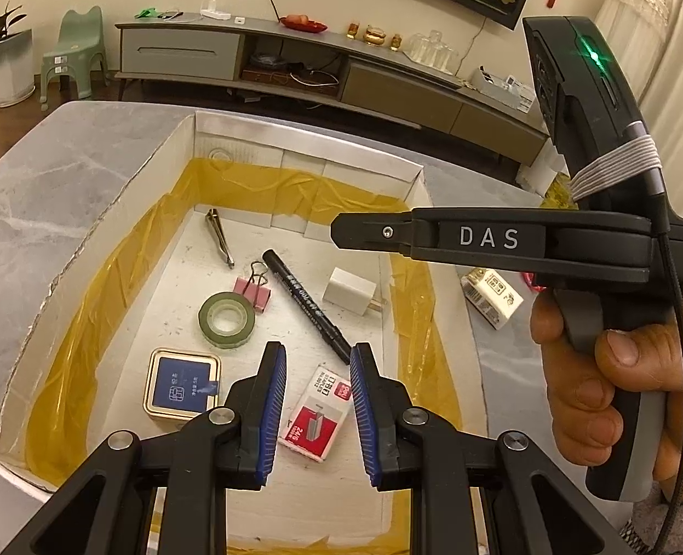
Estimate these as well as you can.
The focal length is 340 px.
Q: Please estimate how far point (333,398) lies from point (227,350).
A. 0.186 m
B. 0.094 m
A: B
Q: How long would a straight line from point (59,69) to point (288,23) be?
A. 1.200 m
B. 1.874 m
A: A
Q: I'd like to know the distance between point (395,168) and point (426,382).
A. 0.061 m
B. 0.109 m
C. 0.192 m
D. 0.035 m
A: C
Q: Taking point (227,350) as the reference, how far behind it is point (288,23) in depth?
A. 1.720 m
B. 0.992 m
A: B
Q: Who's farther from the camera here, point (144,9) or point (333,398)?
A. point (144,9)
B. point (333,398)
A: A
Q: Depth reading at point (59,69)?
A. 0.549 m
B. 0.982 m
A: B
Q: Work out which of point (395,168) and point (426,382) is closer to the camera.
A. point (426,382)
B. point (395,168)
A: A
